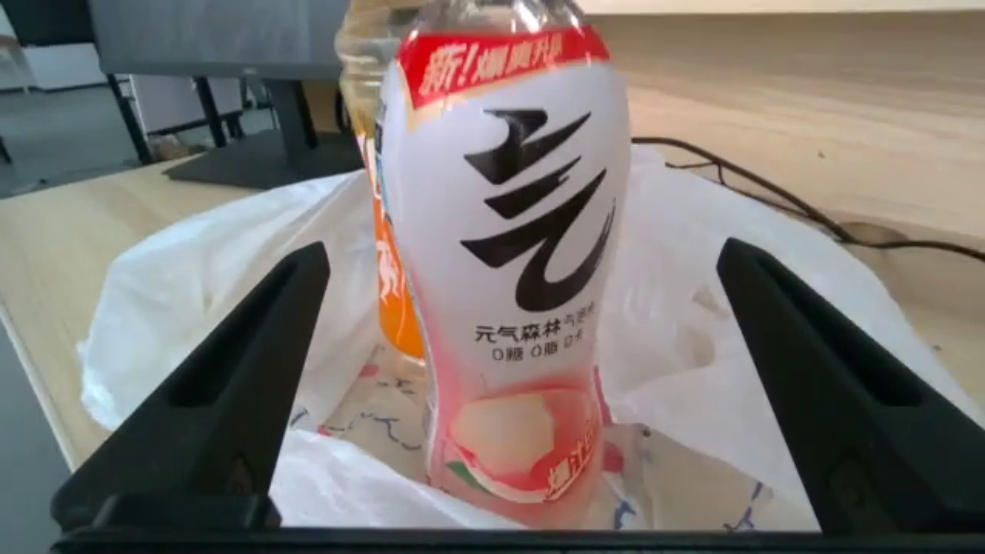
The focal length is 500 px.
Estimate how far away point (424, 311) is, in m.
0.133
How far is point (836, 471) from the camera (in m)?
0.080
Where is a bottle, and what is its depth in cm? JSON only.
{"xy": [504, 113], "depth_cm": 9.9}
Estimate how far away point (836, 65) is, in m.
0.378
